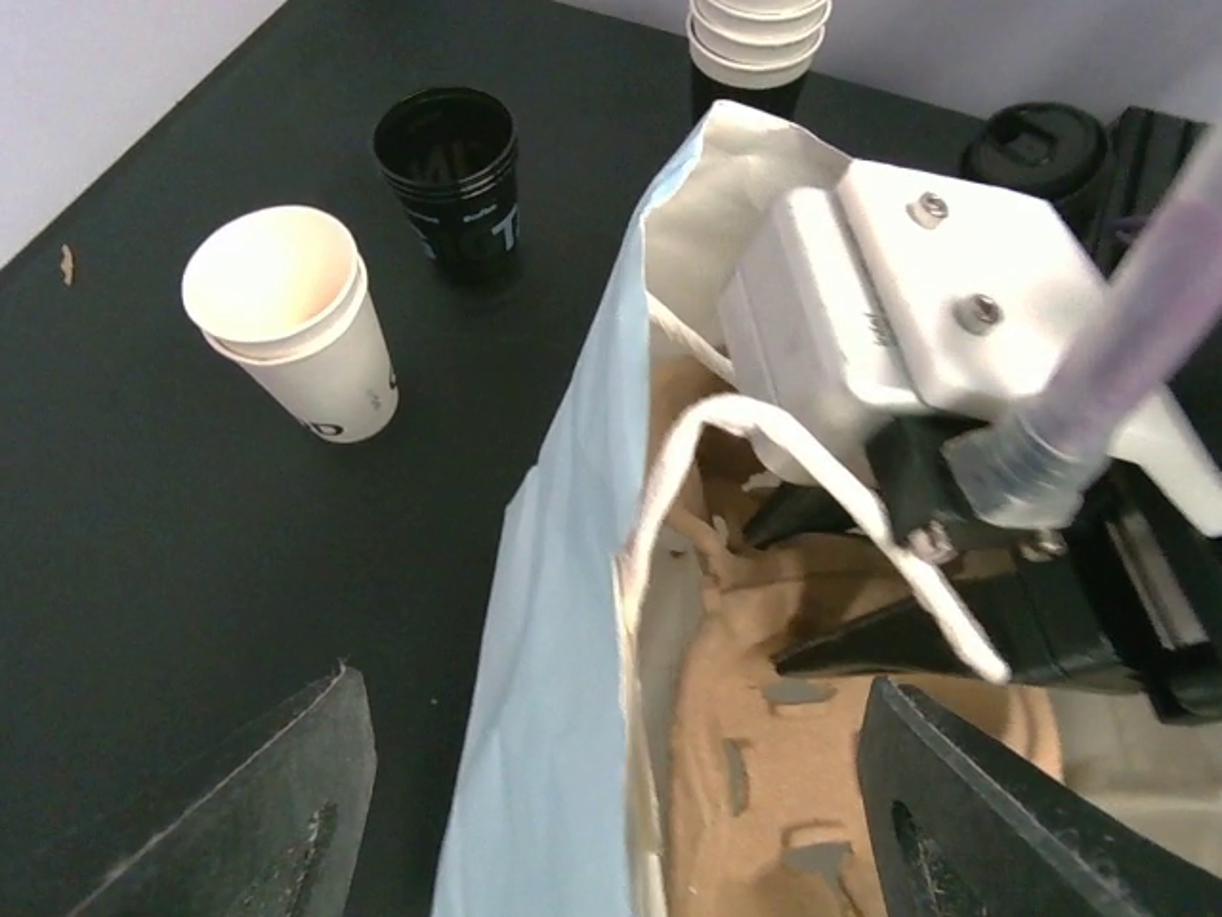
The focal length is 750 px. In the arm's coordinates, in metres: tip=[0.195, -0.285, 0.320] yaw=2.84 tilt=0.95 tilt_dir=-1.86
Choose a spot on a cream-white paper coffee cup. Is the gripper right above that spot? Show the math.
Cream-white paper coffee cup: at (277, 300)
Where the gripper would land: (631, 831)
Offset right in the image ≈ -0.189 m
Offset up in the image ≈ 0.249 m
Image right, in the arm's axes = (cos(yaw), sin(yaw)) = (cos(2.84), sin(2.84)) = (-0.955, 0.297)
Image up, in the arm's axes = (-sin(yaw), cos(yaw)) = (-0.297, -0.955)
Move = offset right · image right + offset up · image up = -0.189 · (-0.955, 0.297) + 0.249 · (-0.297, -0.955) = (0.107, -0.294) m
New position = tip + move = (0.195, -0.285) + (0.107, -0.294) = (0.302, -0.579) m
Distance to move = √(0.107² + (-0.294)²) = 0.313 m
Lined up (within 0.02 m)? 0.313 ≥ 0.02, so no
